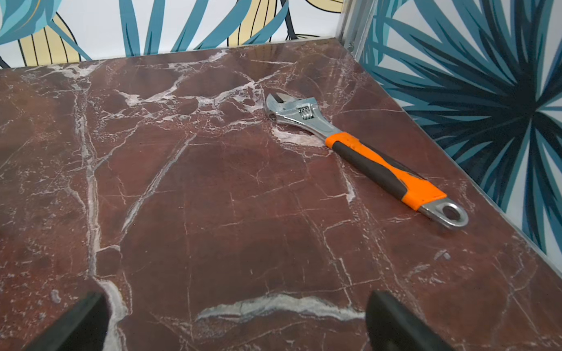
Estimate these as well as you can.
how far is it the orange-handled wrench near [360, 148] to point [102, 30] 37.1 centimeters
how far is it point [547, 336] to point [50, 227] 34.5 centimeters
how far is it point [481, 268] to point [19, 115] 44.3 centimeters
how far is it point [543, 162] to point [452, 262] 14.4 centimeters
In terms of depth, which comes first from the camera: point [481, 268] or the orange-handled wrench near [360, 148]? point [481, 268]
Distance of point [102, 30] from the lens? 34.0 centimeters
